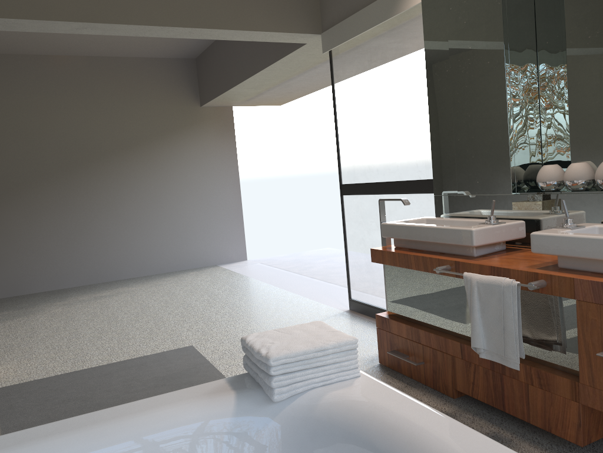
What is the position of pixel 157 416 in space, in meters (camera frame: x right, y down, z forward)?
(-0.43, 0.57, 1.54)

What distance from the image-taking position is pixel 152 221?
731 cm

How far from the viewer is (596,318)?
6.14 feet

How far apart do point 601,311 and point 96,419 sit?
1.71 metres

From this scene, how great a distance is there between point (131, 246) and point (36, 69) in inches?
100

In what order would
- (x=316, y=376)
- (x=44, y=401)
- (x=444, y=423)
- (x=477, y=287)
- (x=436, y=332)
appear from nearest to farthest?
(x=444, y=423), (x=316, y=376), (x=477, y=287), (x=436, y=332), (x=44, y=401)

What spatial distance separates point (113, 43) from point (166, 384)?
4770mm

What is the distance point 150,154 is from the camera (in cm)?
726

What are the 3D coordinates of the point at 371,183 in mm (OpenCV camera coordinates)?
(536, -288, 4009)

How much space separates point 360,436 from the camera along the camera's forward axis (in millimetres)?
1418

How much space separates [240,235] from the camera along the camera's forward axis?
7.89 meters

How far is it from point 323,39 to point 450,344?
2.73 m

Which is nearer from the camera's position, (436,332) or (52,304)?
(436,332)

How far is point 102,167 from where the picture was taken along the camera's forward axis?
22.9 feet

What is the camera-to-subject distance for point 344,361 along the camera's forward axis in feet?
5.48

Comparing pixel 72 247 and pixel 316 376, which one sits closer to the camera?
pixel 316 376

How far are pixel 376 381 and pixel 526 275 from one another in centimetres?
88

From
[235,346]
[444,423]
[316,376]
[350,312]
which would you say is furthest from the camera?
[350,312]

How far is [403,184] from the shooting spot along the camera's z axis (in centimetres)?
366

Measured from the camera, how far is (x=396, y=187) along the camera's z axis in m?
3.73

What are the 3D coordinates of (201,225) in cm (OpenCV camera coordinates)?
(-146, 6, 762)

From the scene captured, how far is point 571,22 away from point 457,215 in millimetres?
1155

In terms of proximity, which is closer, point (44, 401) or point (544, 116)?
point (544, 116)
